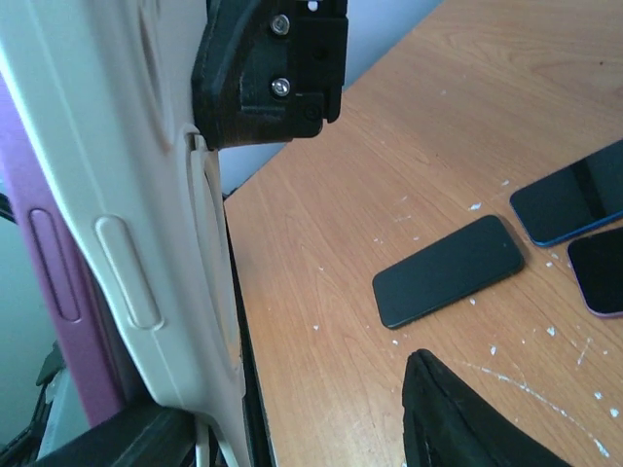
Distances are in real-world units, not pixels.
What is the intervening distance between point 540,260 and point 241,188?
1.887 feet

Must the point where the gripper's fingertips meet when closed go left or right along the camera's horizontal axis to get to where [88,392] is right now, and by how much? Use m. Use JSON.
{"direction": "left", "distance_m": 0.042}

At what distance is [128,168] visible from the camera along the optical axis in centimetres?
5.2

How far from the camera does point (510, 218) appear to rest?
0.37m

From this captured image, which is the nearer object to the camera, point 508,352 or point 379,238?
point 508,352

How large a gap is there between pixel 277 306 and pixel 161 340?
460 mm

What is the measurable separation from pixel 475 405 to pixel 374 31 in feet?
2.61

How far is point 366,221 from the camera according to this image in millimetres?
497

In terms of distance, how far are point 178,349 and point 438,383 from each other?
49 millimetres

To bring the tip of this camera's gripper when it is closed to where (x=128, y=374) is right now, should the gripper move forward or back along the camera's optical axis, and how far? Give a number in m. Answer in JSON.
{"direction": "back", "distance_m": 0.027}

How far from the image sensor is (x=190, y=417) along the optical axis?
6.9 centimetres

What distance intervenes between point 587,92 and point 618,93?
2.8 cm

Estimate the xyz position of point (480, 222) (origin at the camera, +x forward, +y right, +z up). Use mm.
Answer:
(379, 169, 9)

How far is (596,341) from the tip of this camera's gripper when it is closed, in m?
0.28

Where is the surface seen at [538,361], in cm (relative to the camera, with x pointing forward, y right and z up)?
(29.1, 17.6, -10.0)

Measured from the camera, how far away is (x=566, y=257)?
1.050ft

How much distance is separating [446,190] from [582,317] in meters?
0.20

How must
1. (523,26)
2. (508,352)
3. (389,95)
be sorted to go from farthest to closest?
(389,95) > (523,26) > (508,352)

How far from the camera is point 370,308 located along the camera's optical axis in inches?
16.45

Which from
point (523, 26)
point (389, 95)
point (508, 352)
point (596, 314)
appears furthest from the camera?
point (389, 95)

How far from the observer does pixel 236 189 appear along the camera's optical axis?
0.83 meters

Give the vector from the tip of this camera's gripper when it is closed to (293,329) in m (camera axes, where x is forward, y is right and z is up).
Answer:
(0.378, -0.023, -0.089)

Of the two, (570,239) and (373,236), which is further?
(373,236)

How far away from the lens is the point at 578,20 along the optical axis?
1.489 ft

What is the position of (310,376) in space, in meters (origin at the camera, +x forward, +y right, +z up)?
(0.420, -0.001, -0.159)

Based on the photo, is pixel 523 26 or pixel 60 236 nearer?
pixel 60 236

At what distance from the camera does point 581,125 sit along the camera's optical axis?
37.7cm
